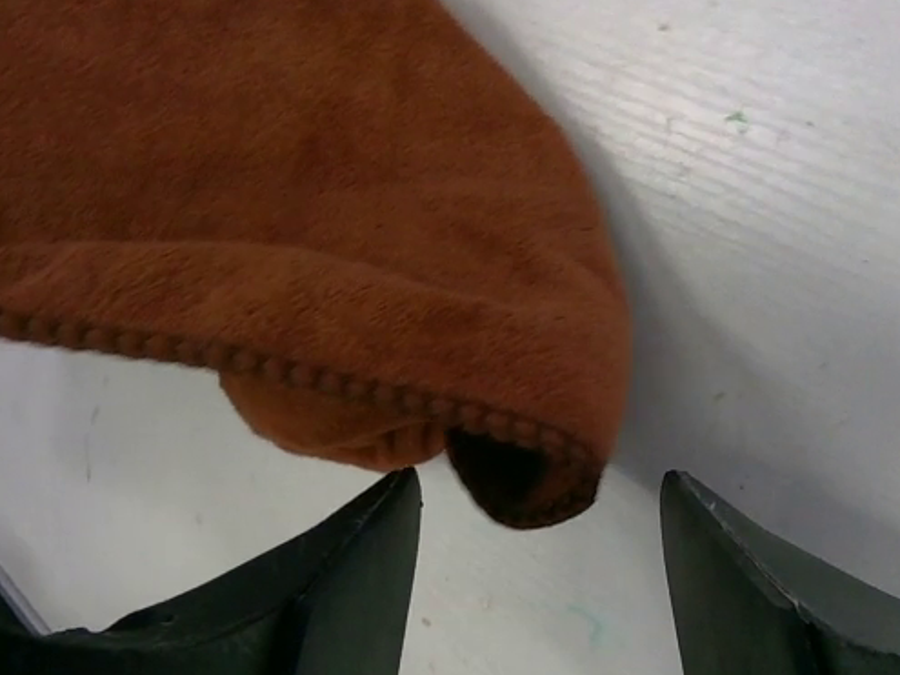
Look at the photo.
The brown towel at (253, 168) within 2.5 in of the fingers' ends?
no
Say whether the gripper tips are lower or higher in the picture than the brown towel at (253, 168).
lower
